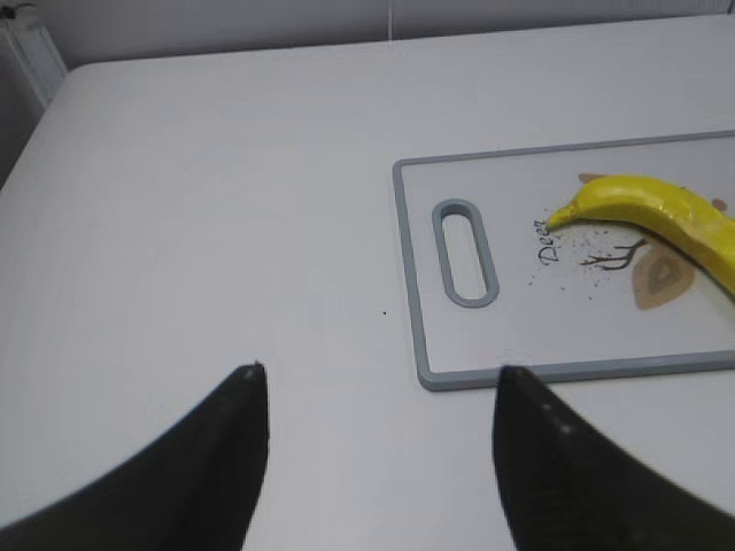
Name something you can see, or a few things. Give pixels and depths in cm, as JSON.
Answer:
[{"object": "board", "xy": [574, 371], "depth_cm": 37.1}]

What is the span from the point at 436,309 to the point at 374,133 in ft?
0.72

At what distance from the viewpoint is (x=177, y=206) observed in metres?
0.50

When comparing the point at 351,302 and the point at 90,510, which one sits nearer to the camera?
the point at 90,510

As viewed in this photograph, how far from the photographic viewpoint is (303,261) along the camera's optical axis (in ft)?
1.48

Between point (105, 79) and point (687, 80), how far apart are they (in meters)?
0.62

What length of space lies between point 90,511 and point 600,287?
397 mm

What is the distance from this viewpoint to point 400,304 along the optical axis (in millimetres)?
419

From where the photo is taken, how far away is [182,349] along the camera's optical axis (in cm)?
40.4

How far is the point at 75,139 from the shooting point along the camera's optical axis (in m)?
0.57

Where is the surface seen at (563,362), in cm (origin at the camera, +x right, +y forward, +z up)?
(12.7, 37.5, -6.9)

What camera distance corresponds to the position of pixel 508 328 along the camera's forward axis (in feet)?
1.29

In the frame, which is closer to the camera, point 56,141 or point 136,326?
point 136,326

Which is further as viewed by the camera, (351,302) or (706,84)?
(706,84)

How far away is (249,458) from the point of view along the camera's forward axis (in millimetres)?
105

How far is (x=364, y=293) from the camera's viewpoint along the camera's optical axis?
0.43 metres

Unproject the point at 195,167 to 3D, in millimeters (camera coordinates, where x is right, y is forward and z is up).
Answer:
(-166, 534, 86)

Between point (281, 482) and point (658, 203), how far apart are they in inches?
12.96
